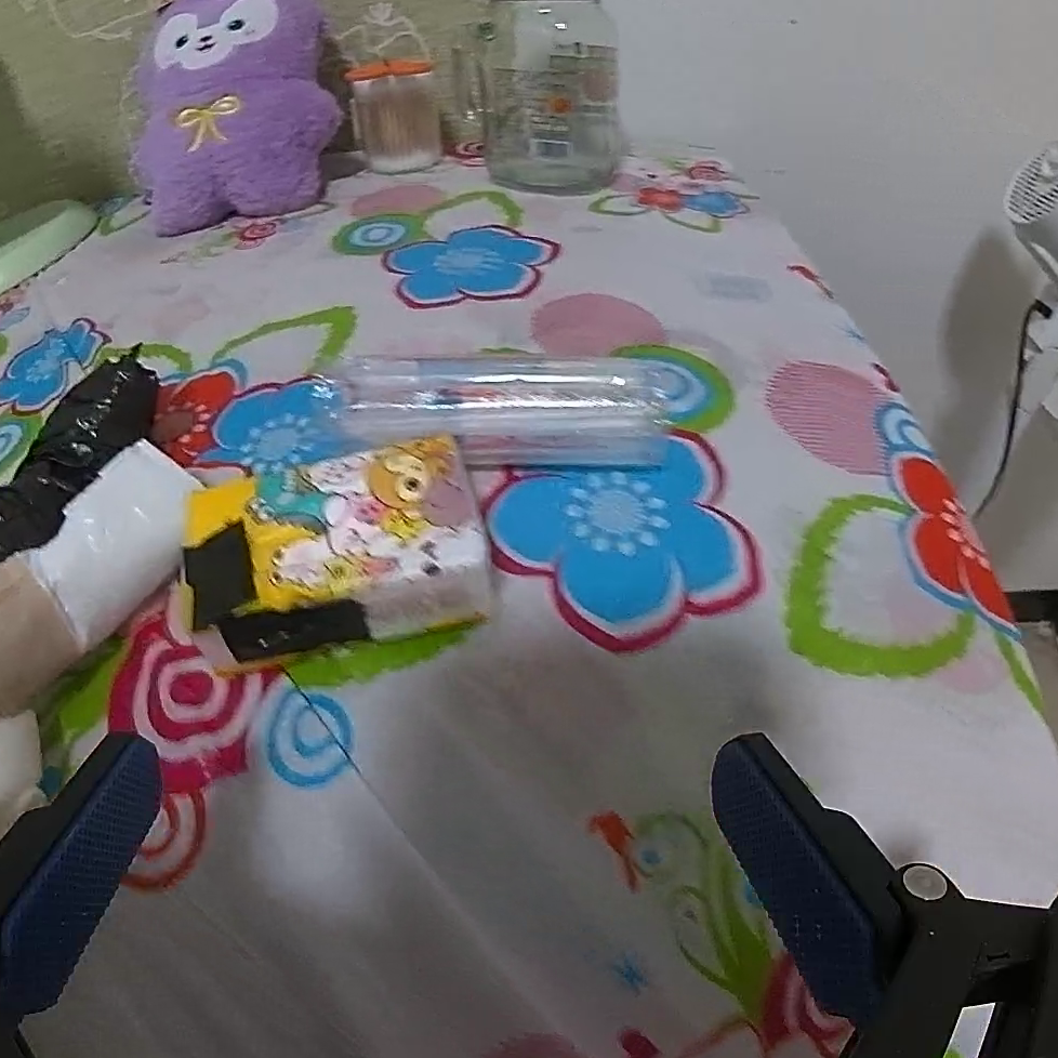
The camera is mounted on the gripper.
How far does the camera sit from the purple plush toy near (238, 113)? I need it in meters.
0.333

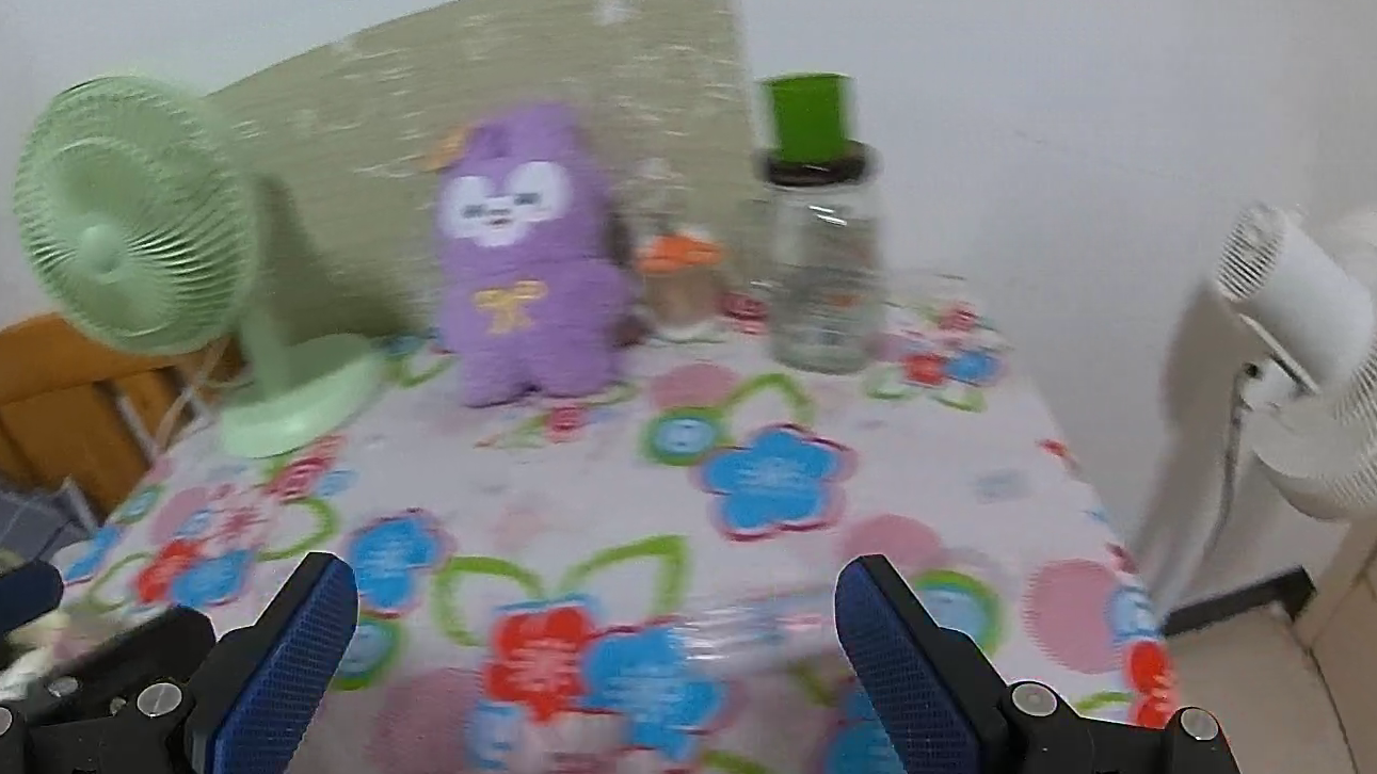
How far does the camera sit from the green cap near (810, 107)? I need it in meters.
0.336

